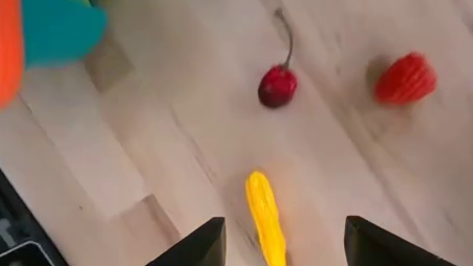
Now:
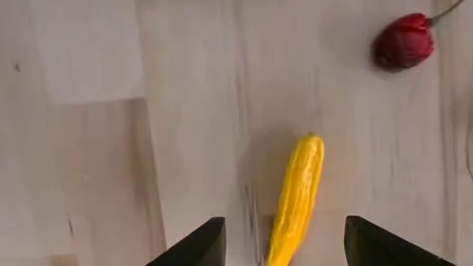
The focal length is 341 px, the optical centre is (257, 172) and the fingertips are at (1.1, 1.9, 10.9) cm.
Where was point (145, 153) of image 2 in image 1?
[168, 226]
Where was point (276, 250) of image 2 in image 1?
[268, 254]
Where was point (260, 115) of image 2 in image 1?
[220, 172]
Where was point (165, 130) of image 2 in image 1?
[171, 207]
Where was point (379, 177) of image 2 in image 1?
[315, 175]
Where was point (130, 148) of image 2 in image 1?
[158, 226]
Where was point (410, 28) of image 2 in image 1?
[274, 78]
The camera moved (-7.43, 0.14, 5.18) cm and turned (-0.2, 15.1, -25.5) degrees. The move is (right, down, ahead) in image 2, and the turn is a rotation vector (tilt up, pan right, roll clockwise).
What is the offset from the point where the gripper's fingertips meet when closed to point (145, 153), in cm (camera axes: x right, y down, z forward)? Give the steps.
Same point in image 1: (168, 226)
Lens distortion: small
Without the rotation = (168, 226) rotated by (0.2, -15.1, 25.5) degrees = (48, 161)
Disparity in x = 48 − 145 = -97 px
Pixels from centre = 48 − 257 = -209 px
Depth = (focal length × move right − pixels from centre × move ahead) / disparity = (341 × (-7.43) − (-209) × 5.18) / (-97) = (-2533.63 − (-1082.62)) / (-97) = -1451.01 / (-97) = 15.0 cm
Right of the camera = (x − centre x) × depth / focal length = (145 − 257) × 15.0 / 341 = -4.9 cm
Down from the camera = (y − centre y) × depth / focal length = (153 − 172) × 15.0 / 341 = -0.8 cm
Offset = (right, down, depth) − fingertips = (-4.9, -0.8, 15.0) − (1.1, 1.9, 10.9) = (-6.0, -2.7, 4.1) cm
Is that point where the fingertips would close? no
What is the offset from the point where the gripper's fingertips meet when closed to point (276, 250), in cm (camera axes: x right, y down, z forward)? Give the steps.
Same point in image 1: (268, 254)
Lens distortion: small
Without the rotation = (268, 254) rotated by (0.2, -15.1, 25.5) degrees = (141, 232)
Disparity in x = 141 − 276 = -135 px
Pixels from centre = 141 − 257 = -116 px
Depth = (focal length × move right − pixels from centre × move ahead) / disparity = (341 × (-7.43) − (-116) × 5.18) / (-135) = (-2533.63 − (-600.88)) / (-135) = -1932.75 / (-135) = 14.3 cm
Right of the camera = (x − centre x) × depth / focal length = (276 − 257) × 14.3 / 341 = 0.8 cm
Down from the camera = (y − centre y) × depth / focal length = (250 − 172) × 14.3 / 341 = 3.3 cm
Offset = (right, down, depth) − fingertips = (0.8, 3.3, 14.3) − (1.1, 1.9, 10.9) = (-0.3, 1.4, 3.4) cm
Is that point where the fingertips would close? no
